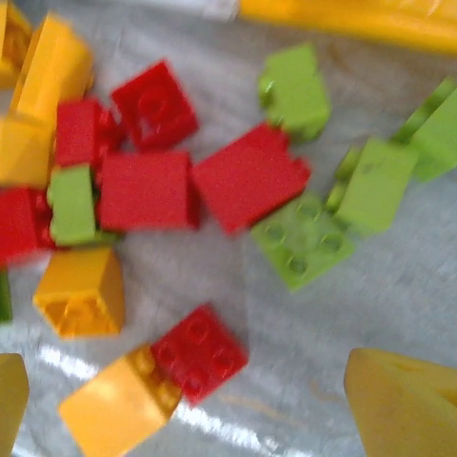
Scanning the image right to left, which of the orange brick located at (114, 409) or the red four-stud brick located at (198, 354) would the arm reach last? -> the orange brick
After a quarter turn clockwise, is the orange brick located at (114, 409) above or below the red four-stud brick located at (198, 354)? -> above
